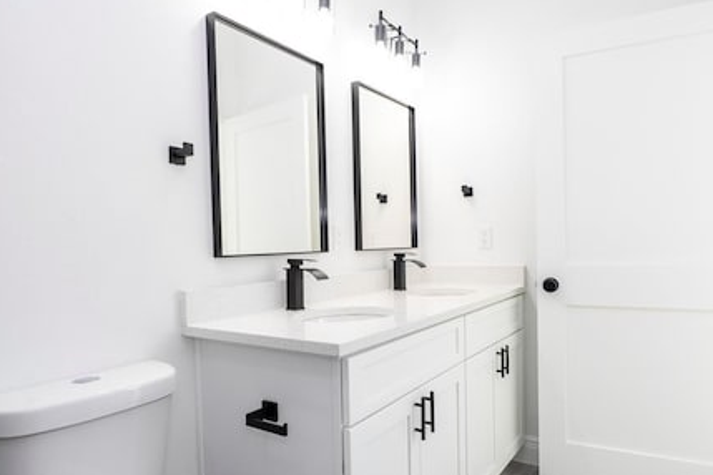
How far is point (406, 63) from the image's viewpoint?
8.28ft

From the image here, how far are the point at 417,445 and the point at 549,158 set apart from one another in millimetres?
1383

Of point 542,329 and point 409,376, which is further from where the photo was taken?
point 542,329

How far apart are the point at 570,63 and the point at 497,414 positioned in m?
1.50

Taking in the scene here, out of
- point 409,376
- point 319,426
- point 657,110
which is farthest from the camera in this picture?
point 657,110

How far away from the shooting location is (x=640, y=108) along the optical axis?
2061 mm

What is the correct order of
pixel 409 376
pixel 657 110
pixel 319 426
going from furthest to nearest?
pixel 657 110
pixel 409 376
pixel 319 426

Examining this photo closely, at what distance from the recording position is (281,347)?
3.97 ft

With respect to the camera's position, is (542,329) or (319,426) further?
(542,329)

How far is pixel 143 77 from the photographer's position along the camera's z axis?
4.41ft

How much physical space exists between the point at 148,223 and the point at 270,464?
2.27 ft

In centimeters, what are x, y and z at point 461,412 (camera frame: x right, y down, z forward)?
(36, 60, 173)

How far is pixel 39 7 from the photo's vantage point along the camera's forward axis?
1130 mm

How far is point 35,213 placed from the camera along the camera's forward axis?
110 cm

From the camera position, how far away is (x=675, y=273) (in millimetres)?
1988

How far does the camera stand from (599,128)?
213 centimetres

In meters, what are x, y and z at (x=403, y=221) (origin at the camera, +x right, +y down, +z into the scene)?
(0.23, -0.08, 2.58)

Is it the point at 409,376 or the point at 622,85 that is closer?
the point at 409,376

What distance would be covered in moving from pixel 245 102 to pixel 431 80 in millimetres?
1418

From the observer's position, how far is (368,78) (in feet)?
7.78

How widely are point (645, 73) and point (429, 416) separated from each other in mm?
1589

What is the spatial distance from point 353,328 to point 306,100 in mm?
973

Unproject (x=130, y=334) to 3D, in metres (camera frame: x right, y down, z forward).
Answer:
(-0.57, 0.25, 1.27)
